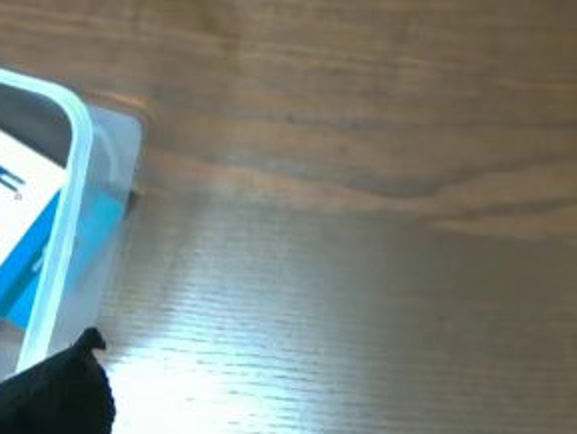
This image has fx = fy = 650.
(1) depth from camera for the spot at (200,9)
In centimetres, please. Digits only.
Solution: 35.5
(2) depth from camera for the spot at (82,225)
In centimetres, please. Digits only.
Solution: 33.7
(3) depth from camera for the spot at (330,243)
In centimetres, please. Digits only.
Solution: 35.9
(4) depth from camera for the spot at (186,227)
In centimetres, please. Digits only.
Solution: 36.9
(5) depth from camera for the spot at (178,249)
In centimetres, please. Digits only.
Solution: 37.1
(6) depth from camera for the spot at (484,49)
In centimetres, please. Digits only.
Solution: 33.5
